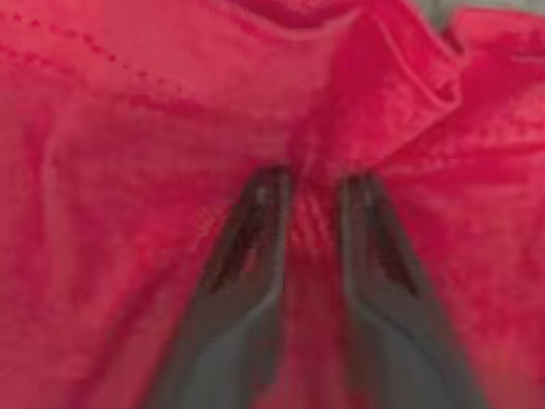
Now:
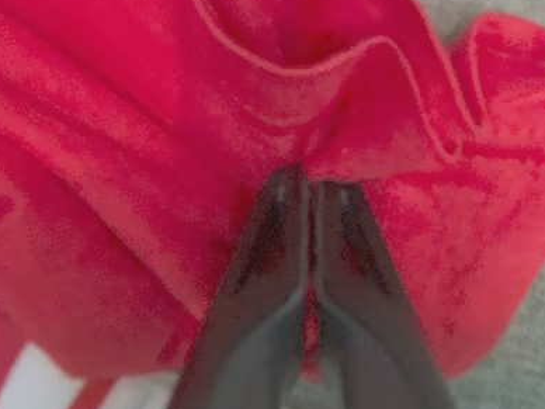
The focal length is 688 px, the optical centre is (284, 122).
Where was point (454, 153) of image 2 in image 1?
moved
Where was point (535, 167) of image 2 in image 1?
moved
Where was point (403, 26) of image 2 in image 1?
moved
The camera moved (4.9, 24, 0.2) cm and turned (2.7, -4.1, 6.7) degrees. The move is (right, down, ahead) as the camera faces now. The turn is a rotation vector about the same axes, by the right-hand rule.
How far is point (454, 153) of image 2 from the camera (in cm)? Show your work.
Match in image 1: it moved, so can't triangulate
Estimated depth ≈ 9.4 cm
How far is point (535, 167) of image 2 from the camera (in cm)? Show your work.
Match in image 1: it moved, so can't triangulate
Estimated depth ≈ 9.6 cm
